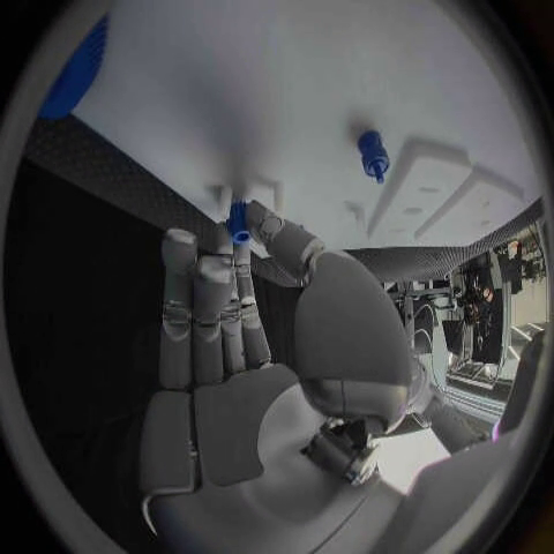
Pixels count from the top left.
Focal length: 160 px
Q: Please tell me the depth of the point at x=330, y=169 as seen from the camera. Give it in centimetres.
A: 8.8cm
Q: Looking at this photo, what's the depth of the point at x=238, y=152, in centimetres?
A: 7.9cm
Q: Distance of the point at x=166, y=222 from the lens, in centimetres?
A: 15.3cm
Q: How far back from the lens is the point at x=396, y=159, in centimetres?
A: 6.8cm
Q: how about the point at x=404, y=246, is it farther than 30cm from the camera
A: no
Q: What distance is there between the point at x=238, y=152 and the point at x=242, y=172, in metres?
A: 0.015m
